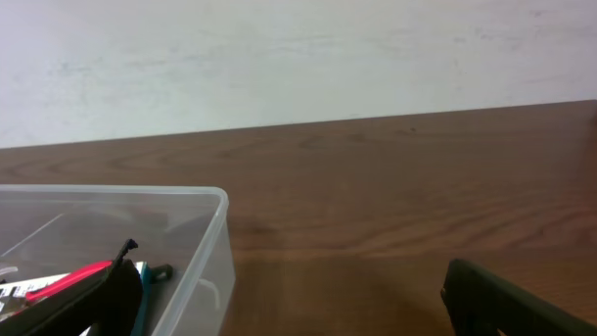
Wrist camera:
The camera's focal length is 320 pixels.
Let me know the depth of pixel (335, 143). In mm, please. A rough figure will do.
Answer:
540 mm
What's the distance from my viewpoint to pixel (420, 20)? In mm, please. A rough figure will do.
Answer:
529 mm
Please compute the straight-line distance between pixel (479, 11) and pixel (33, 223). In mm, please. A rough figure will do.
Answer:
687 mm
